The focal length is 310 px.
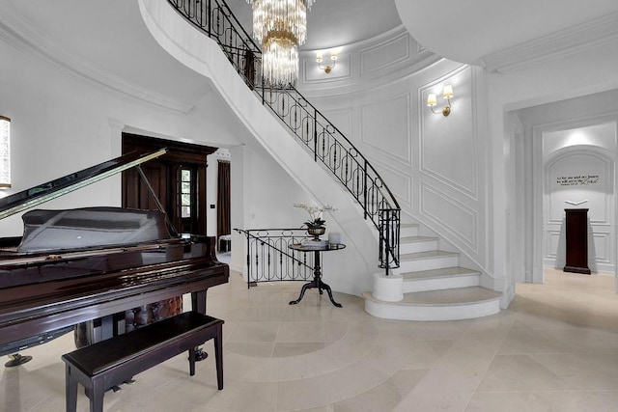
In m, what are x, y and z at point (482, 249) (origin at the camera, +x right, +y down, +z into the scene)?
(2.30, 0.58, 4.05)

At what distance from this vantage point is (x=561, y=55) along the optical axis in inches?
130

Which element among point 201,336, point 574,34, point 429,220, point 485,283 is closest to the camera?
point 201,336

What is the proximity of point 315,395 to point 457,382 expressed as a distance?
1.04 meters

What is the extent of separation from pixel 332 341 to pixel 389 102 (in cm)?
412

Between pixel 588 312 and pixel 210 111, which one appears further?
pixel 210 111

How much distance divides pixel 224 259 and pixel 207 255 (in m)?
5.24

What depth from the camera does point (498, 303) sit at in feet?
12.1

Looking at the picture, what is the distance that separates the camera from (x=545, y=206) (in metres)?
6.18

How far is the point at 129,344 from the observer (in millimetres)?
1722

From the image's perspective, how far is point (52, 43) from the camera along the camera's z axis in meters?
2.96

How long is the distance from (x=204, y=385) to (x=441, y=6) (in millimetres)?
3762

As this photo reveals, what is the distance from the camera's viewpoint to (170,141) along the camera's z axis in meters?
6.12

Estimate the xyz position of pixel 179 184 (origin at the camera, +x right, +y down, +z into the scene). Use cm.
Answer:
(-277, -45, 652)

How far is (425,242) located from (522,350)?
6.37 feet

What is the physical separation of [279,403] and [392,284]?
76.8 inches

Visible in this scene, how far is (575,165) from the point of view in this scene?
5.82 m

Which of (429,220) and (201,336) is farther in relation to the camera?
(429,220)

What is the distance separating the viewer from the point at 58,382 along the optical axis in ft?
7.28

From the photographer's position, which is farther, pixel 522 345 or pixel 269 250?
pixel 269 250

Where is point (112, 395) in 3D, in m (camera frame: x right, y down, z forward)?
(-1.33, 1.28, 2.07)

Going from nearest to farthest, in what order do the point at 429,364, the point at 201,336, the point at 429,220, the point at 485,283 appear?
the point at 201,336 < the point at 429,364 < the point at 485,283 < the point at 429,220

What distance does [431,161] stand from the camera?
4.77 m
